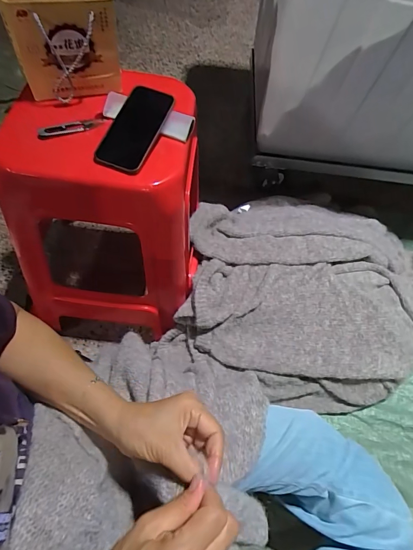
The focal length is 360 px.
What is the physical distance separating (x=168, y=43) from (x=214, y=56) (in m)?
0.210

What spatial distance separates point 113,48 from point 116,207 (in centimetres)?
24.5

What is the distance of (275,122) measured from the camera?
94.6cm

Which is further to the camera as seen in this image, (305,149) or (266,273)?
(305,149)

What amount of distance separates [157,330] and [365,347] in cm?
47.7

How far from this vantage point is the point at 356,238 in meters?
0.865

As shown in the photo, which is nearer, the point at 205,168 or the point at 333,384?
the point at 333,384

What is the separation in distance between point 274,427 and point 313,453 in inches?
2.60

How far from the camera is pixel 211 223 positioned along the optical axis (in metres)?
0.903

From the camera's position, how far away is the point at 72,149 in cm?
55.4

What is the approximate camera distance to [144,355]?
512mm

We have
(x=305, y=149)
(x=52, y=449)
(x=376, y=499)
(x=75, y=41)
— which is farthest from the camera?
(x=305, y=149)

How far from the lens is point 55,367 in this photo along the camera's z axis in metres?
0.392

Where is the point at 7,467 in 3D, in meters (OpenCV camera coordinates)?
(-0.173, 0.168, 0.311)

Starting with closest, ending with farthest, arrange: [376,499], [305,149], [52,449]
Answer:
[52,449], [376,499], [305,149]

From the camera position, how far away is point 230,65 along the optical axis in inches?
58.78

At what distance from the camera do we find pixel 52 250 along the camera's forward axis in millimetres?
970

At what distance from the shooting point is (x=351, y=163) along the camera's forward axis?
1054 millimetres

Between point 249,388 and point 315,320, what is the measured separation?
0.334m

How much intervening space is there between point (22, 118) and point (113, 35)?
187mm

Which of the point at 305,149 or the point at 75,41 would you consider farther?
the point at 305,149

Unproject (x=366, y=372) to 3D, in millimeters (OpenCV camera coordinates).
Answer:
(358, 218, 805)

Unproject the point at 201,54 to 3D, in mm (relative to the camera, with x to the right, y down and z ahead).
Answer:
(-21, -903, 1465)
